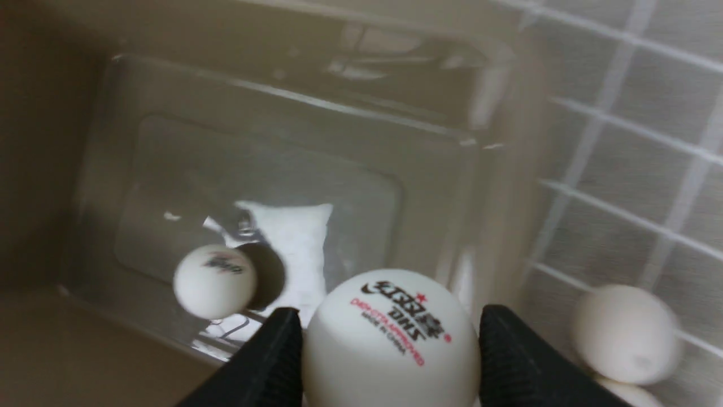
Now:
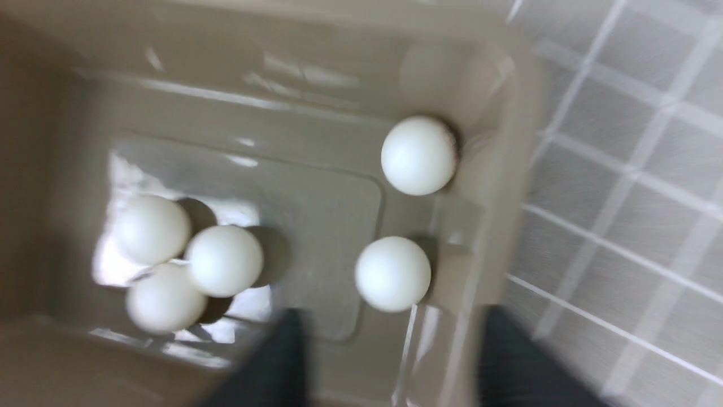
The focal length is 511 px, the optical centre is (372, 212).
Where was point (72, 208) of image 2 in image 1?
[98, 188]
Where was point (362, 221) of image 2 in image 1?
[378, 218]
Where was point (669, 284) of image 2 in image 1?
out of view
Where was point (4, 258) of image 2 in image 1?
[29, 232]
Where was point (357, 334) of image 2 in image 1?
hidden
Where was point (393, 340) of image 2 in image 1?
hidden
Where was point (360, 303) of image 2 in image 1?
hidden
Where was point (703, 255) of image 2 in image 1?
out of view
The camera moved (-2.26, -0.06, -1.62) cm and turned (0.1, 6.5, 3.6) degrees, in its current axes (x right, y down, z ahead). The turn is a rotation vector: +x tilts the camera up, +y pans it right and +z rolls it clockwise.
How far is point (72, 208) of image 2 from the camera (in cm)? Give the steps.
Match in image 1: (98, 188)
Lens distortion: small
With the camera's turn undone = (98, 188) rotated by (-0.1, -6.5, -3.6) degrees = (17, 208)
Parallax in x = 17 - 72 = -55 px
Pixels from centre = 17 - 372 = -355 px
Depth = (focal length * move right - pixels from centre * move ahead) / parallax = (511 * (-2.26) - (-355) * (-1.62)) / (-55) = (-1154.86 - 575.1) / (-55) = -1729.96 / (-55) = 31.5 cm
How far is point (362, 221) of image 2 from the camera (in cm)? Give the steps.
Match in image 1: (378, 218)
Lens distortion: small
With the camera's turn undone = (378, 218) rotated by (-0.1, -6.5, -3.6) degrees = (320, 220)
Parallax in x = 320 - 362 = -42 px
Pixels from centre = 320 - 372 = -52 px
Depth = (focal length * move right - pixels from centre * move ahead) / parallax = (511 * (-2.26) - (-52) * (-1.62)) / (-42) = (-1154.86 - 84.24) / (-42) = -1239.1 / (-42) = 29.5 cm
